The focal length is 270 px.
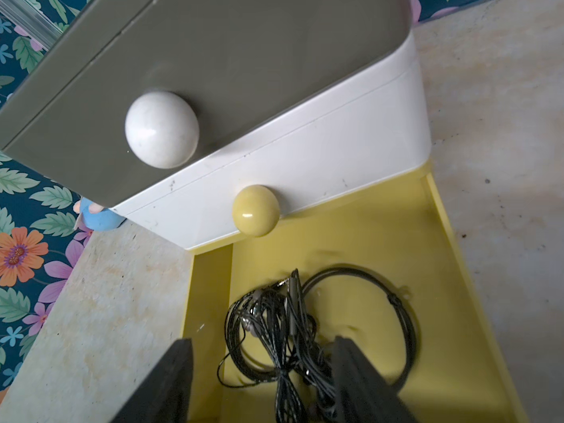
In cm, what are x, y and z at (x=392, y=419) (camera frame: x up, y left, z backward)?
(-4.4, -2.4, -6.5)

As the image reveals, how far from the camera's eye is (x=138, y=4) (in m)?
0.078

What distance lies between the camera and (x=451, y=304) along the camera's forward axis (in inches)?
7.24

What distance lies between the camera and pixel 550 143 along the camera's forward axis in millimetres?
205

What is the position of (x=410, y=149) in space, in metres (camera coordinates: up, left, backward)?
(0.030, -0.065, -0.145)

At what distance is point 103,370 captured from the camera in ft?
1.044

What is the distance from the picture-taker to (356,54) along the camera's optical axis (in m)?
0.101

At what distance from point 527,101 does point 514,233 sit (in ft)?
0.348

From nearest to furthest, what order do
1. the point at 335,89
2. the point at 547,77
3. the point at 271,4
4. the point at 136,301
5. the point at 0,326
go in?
the point at 271,4
the point at 335,89
the point at 547,77
the point at 136,301
the point at 0,326

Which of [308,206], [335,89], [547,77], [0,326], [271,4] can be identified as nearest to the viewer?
[271,4]

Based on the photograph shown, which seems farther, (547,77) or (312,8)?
(547,77)

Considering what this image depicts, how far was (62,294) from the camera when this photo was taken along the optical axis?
1.530 feet

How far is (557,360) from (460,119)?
6.67 inches

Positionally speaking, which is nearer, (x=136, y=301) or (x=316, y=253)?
(x=316, y=253)

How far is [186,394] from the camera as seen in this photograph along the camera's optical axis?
3.44 inches

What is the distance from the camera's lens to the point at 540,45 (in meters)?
0.242

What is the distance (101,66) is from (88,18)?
1.6cm

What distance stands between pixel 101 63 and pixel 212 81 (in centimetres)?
4.1

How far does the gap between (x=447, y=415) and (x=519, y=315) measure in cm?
6.8

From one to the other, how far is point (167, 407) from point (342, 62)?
11.9 cm

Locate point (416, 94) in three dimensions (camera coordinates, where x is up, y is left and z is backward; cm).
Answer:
(4.8, -5.8, -12.2)

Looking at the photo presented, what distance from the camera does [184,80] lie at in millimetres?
100

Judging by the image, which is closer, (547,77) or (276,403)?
(276,403)
